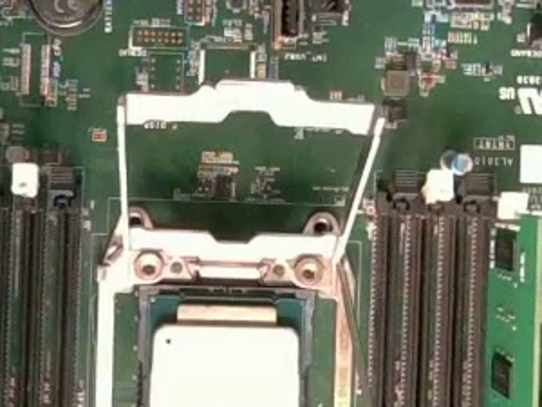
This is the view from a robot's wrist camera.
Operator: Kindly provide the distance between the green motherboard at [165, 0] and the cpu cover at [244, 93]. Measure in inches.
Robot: 2.7 inches
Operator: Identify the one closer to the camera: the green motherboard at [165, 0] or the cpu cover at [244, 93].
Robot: The cpu cover
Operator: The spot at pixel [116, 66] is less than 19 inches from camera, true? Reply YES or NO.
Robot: YES
